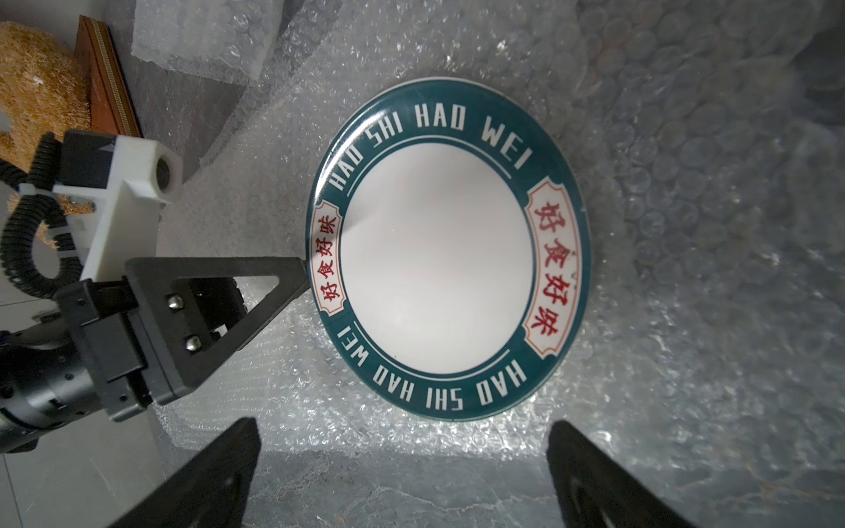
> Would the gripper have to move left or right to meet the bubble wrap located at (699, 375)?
right
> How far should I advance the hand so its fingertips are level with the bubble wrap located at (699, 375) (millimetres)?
30 millimetres
